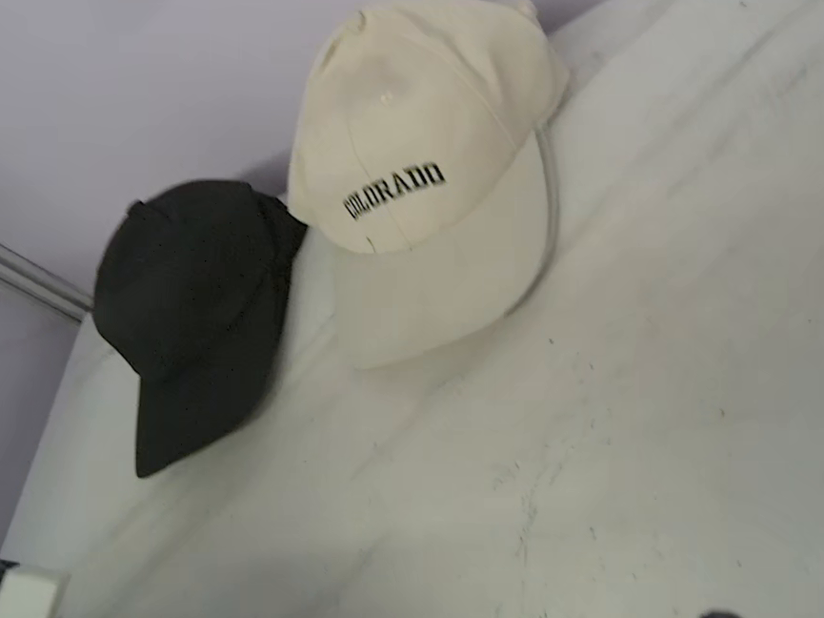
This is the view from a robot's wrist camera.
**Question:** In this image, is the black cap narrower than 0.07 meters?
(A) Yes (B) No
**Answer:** (B)

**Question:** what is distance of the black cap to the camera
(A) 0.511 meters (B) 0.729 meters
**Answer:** (A)

